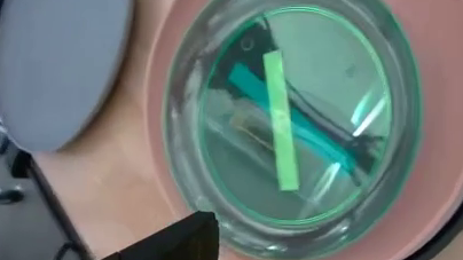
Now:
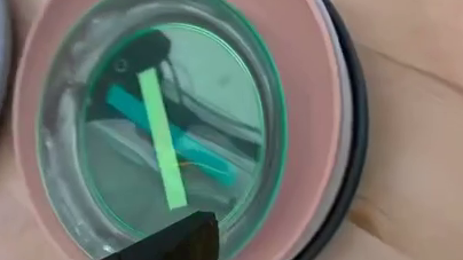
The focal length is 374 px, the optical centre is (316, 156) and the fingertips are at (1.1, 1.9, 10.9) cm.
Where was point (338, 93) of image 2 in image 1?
out of view
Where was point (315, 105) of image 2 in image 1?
[456, 110]
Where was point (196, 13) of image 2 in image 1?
[335, 0]
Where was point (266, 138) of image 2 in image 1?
[392, 135]
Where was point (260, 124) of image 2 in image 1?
[386, 119]
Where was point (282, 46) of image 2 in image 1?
[426, 44]
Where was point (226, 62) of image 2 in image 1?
[358, 53]
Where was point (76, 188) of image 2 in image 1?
[195, 161]
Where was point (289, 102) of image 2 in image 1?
[425, 103]
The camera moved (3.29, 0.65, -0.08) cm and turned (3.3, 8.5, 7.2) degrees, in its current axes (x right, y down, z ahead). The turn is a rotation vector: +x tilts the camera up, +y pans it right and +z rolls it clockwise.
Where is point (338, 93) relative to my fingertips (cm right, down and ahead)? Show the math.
Match in image 1: out of view, so can't triangulate
Depth by eye ~ 15.8 cm
Right of the camera = (x - centre x) * depth / focal length = (338 - 316) * 15.8 / 374 = 0.9 cm
Down from the camera = (y - centre y) * depth / focal length = (93 - 156) * 15.8 / 374 = -2.7 cm
From the fingertips = (right, down, depth) - fingertips = (0.9, -2.7, 15.8) - (1.1, 1.9, 10.9) = (-0.2, -4.6, 4.9) cm
Between the fingers? no
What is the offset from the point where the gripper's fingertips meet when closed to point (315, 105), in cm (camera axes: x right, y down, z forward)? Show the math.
Match in image 1: (456, 110)
Lens distortion: small
With the camera's turn undone = (456, 110) rotated by (-3.3, -8.5, -7.2) degrees = (390, 120)
Shift in x = 390 - 315 = 75 px
Pixels from centre = 390 - 316 = 74 px
Depth = (focal length * move right - pixels from centre * move ahead) / shift = (374 * 3.29 - 74 * (-0.08)) / 75 = (1230.46 - (-5.92)) / 75 = 1236.38 / 75 = 16.5 cm
Right of the camera = (x - centre x) * depth / focal length = (315 - 316) * 16.5 / 374 = 0.0 cm
Down from the camera = (y - centre y) * depth / focal length = (105 - 156) * 16.5 / 374 = -2.2 cm
From the fingertips = (right, down, depth) - fingertips = (0.0, -2.2, 16.5) - (1.1, 1.9, 10.9) = (-1.1, -4.1, 5.6) cm
Between the fingers? no
